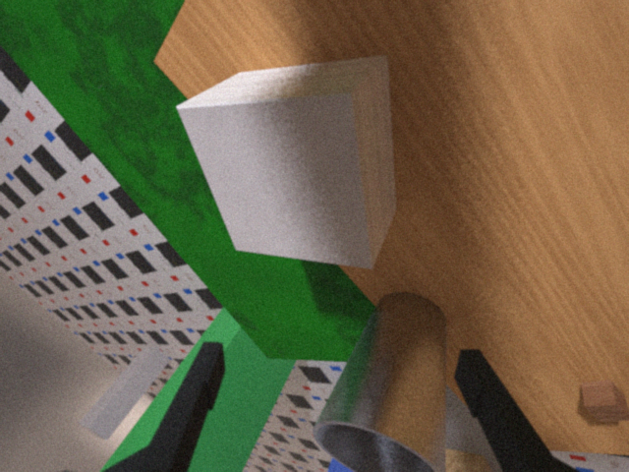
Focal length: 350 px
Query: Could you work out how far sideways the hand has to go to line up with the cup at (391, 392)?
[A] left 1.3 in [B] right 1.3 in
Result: B
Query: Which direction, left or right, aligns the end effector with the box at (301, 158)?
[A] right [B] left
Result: B
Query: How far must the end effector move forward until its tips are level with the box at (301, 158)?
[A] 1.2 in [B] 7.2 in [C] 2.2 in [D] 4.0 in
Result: C
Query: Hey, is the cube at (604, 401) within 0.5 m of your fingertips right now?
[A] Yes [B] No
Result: A
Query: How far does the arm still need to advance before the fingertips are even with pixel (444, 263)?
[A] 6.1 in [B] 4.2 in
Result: B
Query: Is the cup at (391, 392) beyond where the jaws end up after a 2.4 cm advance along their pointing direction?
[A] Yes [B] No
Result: A
